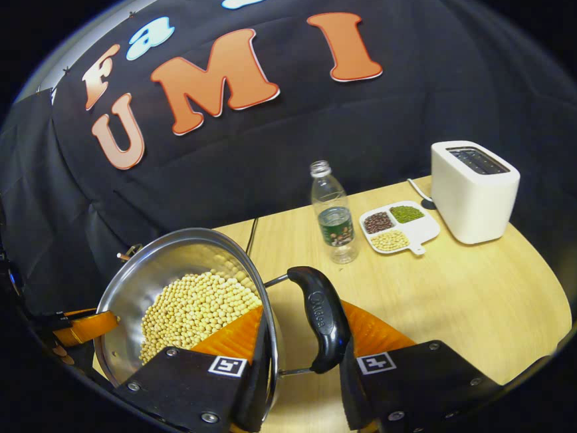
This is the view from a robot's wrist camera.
Which has fewer pixel columns between it and the image's right edge: the white toaster or the small bottle at pixel (328, 191)?
[A] the small bottle
[B] the white toaster
Answer: [B] the white toaster
A laser rangefinder at the camera fires one pulse that strikes both the white toaster and the dark handle. Does the reflection off the white toaster come back later?
[A] yes
[B] no
Answer: [A] yes
Would it be a mistake to describe the white toaster as being to the right of the dark handle in this photo?
[A] yes
[B] no
Answer: [B] no
Should the photographer's focus distance for the white toaster be set farther or nearer compared with that for the dark handle?
[A] nearer
[B] farther
Answer: [B] farther
